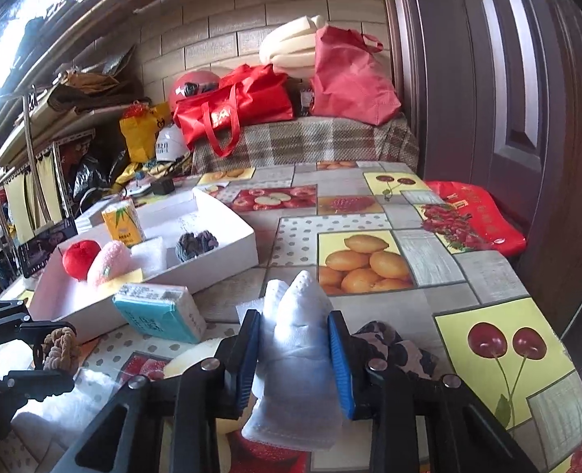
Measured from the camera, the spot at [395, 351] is 0.12 m away.
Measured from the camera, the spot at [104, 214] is 0.30 m away.
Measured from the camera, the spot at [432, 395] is 0.06 m away.
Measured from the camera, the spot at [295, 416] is 0.08 m away.
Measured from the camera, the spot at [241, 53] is 0.89 m away.
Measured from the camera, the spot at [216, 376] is 0.07 m away.
